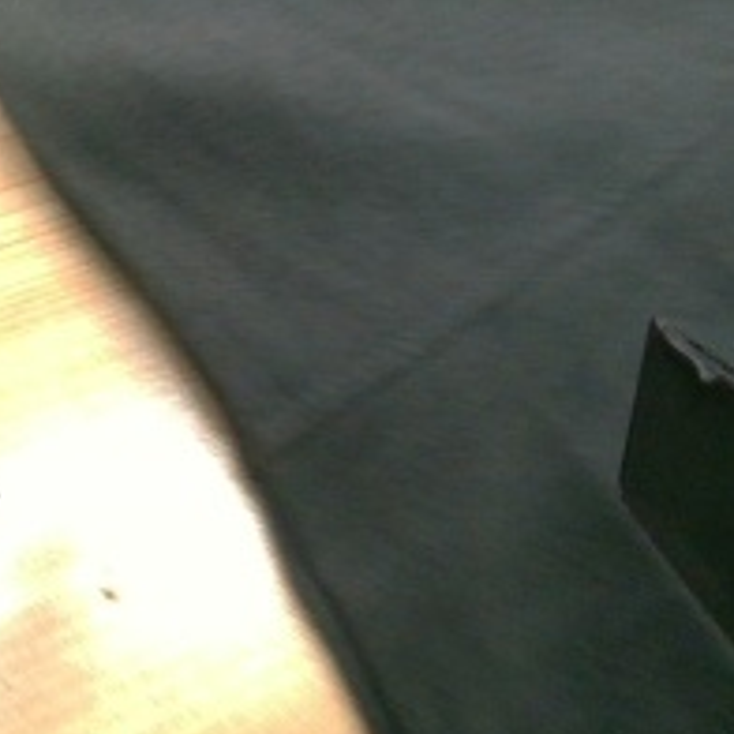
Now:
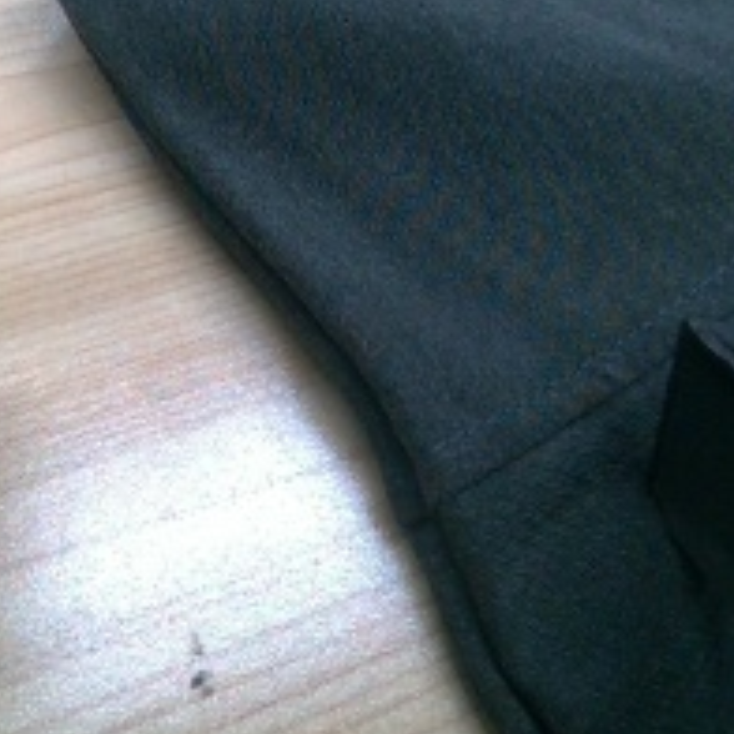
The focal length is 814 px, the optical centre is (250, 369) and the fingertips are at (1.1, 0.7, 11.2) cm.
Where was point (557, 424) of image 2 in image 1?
[358, 395]
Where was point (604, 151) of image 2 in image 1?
[405, 190]
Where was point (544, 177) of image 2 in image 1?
[361, 210]
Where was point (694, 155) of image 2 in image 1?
[471, 191]
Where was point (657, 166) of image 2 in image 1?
[444, 200]
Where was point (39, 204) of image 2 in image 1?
out of view
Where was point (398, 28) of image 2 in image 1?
[249, 106]
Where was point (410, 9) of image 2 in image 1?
[258, 91]
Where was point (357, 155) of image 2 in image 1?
[220, 202]
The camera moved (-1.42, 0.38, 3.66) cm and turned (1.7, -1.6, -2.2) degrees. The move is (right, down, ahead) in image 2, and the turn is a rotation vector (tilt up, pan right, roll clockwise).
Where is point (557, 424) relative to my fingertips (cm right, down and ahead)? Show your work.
In image 1: (358, 395)
Lens distortion: small
Corrected for the turn = (358, 395) rotated by (-1.7, 1.6, 2.2) degrees = (380, 424)
Disparity in x = 380 - 557 = -177 px
Pixels from centre = 380 - 250 = 130 px
Depth = (focal length * move right - pixels from centre * move ahead) / disparity = (814 * (-1.42) - 130 * 3.66) / (-177) = (-1155.88 - 475.8) / (-177) = -1631.68 / (-177) = 9.2 cm
Right of the camera = (x - centre x) * depth / focal length = (557 - 250) * 9.2 / 814 = 3.5 cm
Down from the camera = (y - centre y) * depth / focal length = (424 - 369) * 9.2 / 814 = 0.6 cm
Offset = (right, down, depth) - fingertips = (3.5, 0.6, 9.2) - (1.1, 0.7, 11.2) = (2.4, -0.1, -2.0) cm
Between the fingers? maybe
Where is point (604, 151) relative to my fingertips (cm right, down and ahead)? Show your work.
In image 1: (405, 190)
Lens distortion: small
Corrected for the turn = (405, 190) rotated by (-1.7, 1.6, 2.2) degrees = (434, 221)
Disparity in x = 434 - 604 = -170 px
Pixels from centre = 434 - 250 = 184 px
Depth = (focal length * move right - pixels from centre * move ahead) / disparity = (814 * (-1.42) - 184 * 3.66) / (-170) = (-1155.88 - 673.44) / (-170) = -1829.32 / (-170) = 10.8 cm
Right of the camera = (x - centre x) * depth / focal length = (604 - 250) * 10.8 / 814 = 4.7 cm
Down from the camera = (y - centre y) * depth / focal length = (151 - 369) * 10.8 / 814 = -2.9 cm
Offset = (right, down, depth) - fingertips = (4.7, -2.9, 10.8) - (1.1, 0.7, 11.2) = (3.6, -3.6, -0.4) cm
Between the fingers? no
